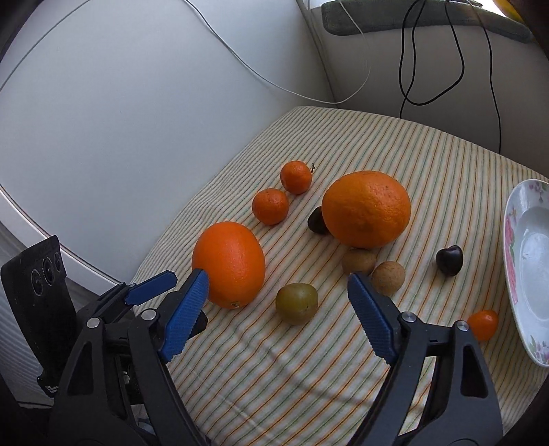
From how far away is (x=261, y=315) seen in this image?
0.558 ft

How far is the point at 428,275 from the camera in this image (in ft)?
0.436

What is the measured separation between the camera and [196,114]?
0.281m

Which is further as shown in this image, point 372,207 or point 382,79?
point 382,79

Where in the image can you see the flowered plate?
[515, 247]

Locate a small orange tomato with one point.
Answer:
(483, 324)

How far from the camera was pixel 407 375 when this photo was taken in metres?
0.040

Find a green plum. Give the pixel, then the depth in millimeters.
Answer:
(297,303), 143 millimeters

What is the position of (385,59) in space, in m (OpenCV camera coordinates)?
(0.209, -0.301, 0.280)

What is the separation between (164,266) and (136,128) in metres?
0.198

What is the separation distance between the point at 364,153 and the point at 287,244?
0.482ft

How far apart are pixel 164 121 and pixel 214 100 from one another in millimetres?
86

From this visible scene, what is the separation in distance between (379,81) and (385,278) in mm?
402

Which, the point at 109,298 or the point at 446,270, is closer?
the point at 446,270

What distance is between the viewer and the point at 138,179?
0.854 ft

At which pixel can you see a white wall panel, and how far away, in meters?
(137, 103), 0.214 meters

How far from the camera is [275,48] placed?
1.020 ft

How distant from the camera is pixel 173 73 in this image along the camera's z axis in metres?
0.227

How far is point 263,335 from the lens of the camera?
0.514 ft

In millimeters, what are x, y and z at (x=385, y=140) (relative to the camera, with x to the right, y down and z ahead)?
(142, -98, 235)

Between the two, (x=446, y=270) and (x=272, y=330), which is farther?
(x=272, y=330)
